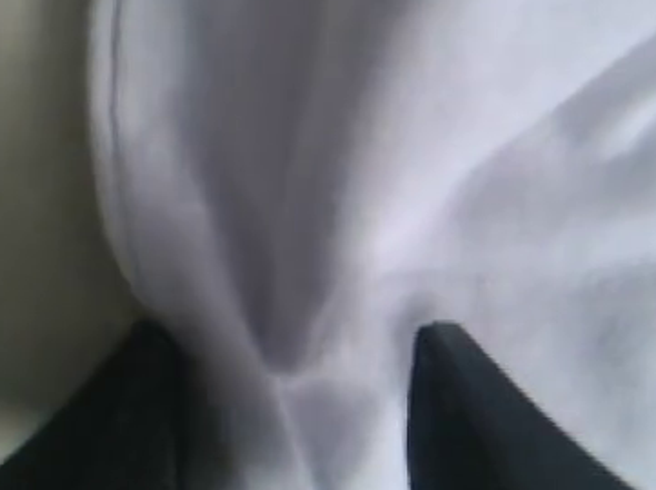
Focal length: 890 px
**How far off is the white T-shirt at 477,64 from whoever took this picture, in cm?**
10.6 cm.

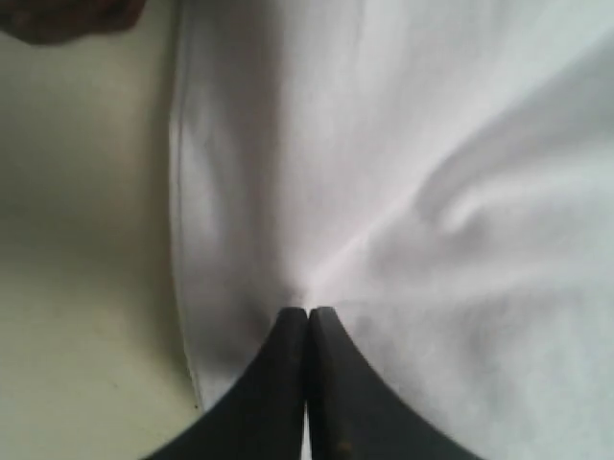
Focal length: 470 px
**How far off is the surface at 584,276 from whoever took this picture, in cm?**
12.2 cm.

